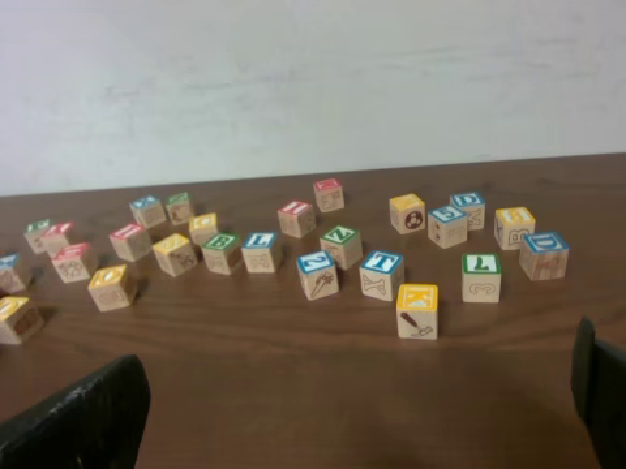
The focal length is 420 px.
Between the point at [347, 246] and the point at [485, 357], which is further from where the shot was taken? The point at [347, 246] lies farther out.
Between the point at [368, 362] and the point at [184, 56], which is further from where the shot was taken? The point at [184, 56] lies farther out.
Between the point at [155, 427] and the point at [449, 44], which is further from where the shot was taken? The point at [449, 44] lies farther out.
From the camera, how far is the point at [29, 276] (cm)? Depth: 49.4cm.
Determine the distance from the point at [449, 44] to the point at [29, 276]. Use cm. Best guess: 55.8cm.
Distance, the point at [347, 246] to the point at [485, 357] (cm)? ~16.2cm
